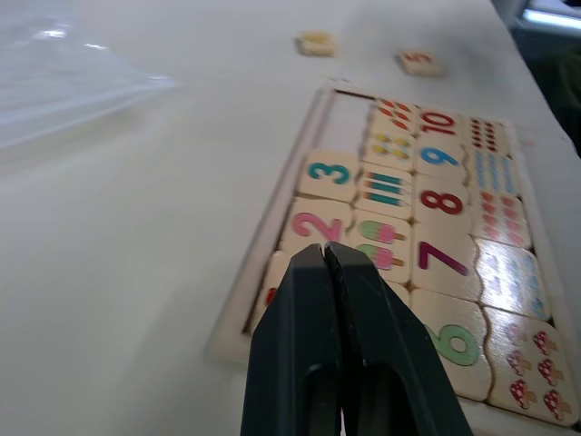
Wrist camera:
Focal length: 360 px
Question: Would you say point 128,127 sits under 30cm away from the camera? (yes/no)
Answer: Yes

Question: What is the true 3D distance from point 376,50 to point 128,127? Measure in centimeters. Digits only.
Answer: 21.6

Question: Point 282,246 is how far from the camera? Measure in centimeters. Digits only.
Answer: 14.7

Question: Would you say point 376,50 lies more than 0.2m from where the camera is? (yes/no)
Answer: Yes

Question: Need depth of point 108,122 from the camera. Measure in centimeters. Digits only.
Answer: 19.9

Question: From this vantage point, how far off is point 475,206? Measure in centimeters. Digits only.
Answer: 17.3

